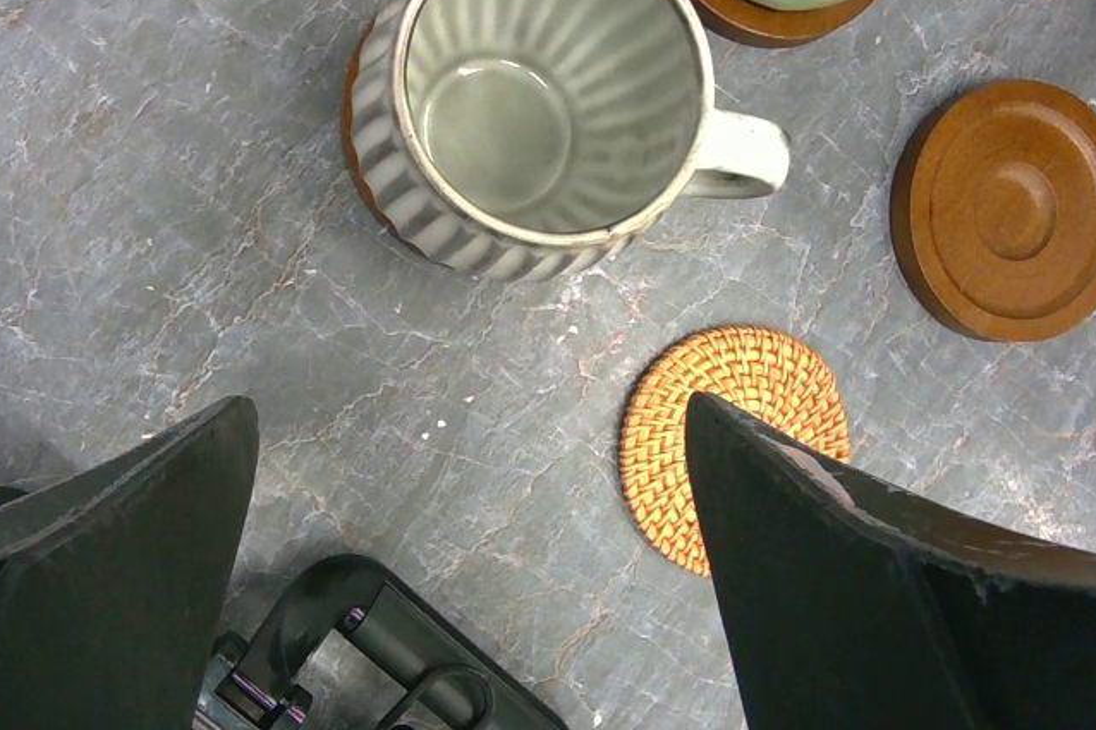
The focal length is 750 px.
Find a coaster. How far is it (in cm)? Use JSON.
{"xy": [1009, 189], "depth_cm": 30.9}
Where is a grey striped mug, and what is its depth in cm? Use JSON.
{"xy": [538, 127], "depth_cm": 26.5}
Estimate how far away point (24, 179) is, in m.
0.247
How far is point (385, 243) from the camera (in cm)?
27.0
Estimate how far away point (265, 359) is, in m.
0.263
